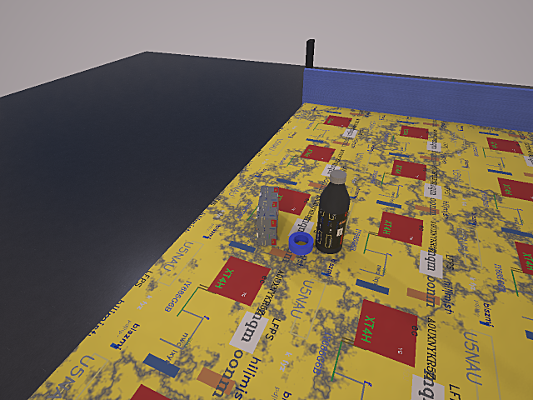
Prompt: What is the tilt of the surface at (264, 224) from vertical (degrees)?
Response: Around 0°

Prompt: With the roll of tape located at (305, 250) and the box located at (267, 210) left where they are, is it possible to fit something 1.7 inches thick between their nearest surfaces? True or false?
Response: False

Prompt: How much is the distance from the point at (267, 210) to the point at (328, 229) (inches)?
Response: Around 5.1 inches

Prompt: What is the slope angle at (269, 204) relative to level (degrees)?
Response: Around 0°

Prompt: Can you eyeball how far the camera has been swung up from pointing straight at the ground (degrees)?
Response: Around 53°

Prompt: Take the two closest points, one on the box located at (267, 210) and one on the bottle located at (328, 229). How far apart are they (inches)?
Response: Around 3.3 inches

